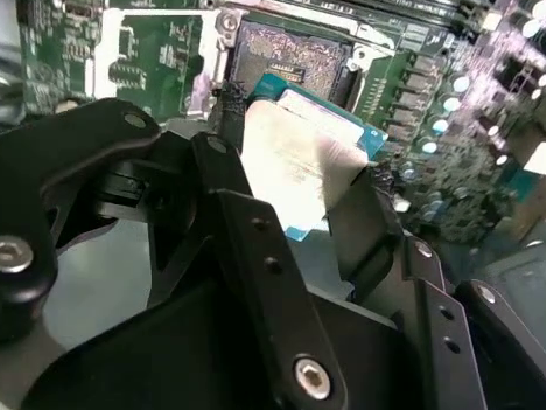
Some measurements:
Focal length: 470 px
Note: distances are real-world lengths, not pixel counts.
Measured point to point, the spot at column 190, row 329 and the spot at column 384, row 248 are 7.2 centimetres apart.
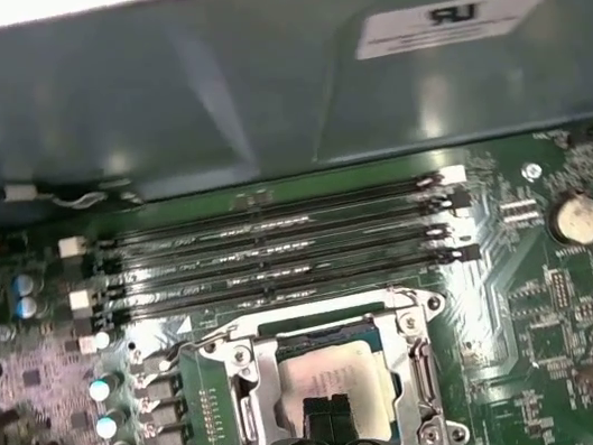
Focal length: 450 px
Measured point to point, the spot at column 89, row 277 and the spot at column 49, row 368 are 4.7 centimetres apart.
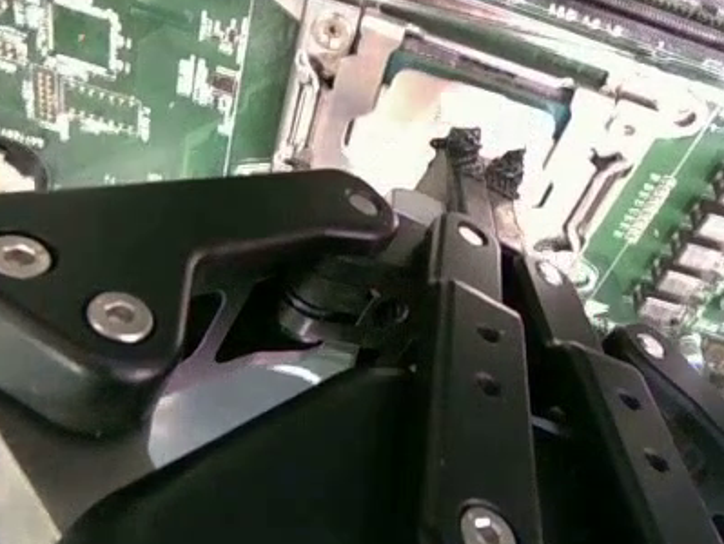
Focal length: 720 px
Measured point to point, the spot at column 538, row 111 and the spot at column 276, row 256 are 8.4 centimetres apart.
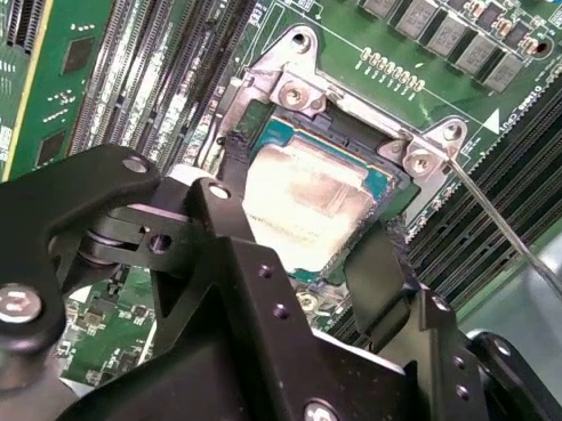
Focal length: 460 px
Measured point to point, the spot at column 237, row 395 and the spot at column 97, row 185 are 5.1 centimetres apart.
